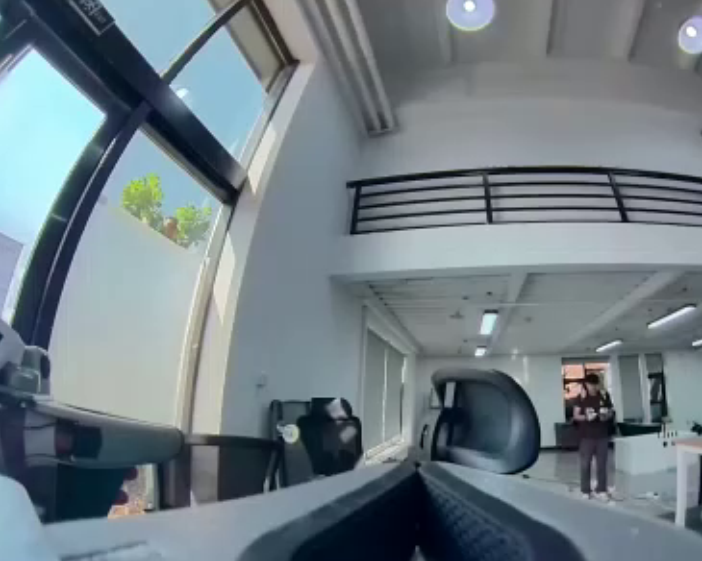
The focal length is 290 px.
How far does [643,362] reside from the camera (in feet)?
15.626

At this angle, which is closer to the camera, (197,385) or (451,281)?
(197,385)

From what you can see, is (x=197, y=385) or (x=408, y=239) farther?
(x=408, y=239)

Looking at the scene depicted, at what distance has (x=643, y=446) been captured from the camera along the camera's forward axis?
278.0cm

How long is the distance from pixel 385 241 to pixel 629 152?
3.278 meters

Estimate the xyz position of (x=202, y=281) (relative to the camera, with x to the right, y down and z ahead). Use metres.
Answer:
(-1.013, -0.010, 1.977)

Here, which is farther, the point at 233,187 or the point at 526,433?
the point at 233,187

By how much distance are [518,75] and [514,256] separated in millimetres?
3056

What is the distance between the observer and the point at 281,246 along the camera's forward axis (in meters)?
2.317

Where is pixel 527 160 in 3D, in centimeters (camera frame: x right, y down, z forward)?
(198.7, -148.4, 292.7)

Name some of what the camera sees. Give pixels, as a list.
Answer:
- person (593, 431)

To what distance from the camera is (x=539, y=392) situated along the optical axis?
219.87 inches

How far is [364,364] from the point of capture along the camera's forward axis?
364.9 centimetres

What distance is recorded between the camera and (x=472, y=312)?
413.4cm

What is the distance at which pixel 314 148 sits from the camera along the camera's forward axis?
2.842 meters

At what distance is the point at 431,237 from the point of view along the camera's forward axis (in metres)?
2.738

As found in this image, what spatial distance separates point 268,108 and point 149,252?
178.3 centimetres

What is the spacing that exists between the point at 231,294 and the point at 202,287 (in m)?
0.261
